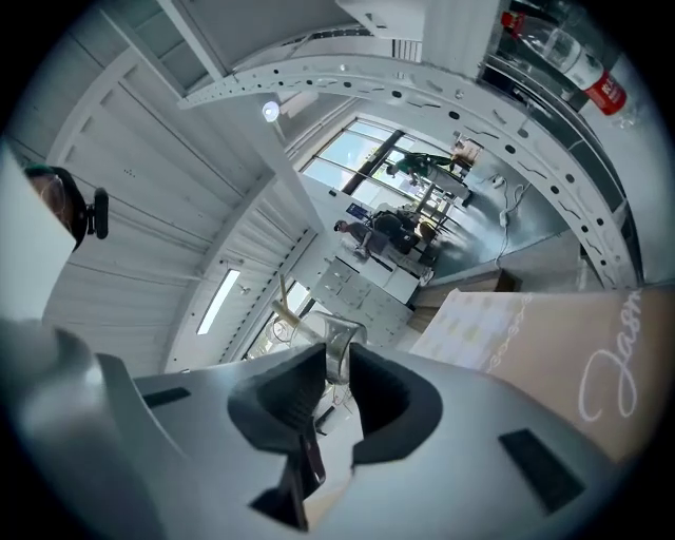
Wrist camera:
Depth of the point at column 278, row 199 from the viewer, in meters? Roughly 2.399 m.
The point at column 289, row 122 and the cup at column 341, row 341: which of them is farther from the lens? The point at column 289, row 122.
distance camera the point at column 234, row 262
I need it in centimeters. Roughly 232.9 cm.
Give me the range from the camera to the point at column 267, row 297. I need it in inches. Roughly 136.6 in.
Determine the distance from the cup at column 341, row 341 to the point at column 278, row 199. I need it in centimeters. Roughly 272.2 cm.
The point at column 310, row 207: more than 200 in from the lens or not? Nope.
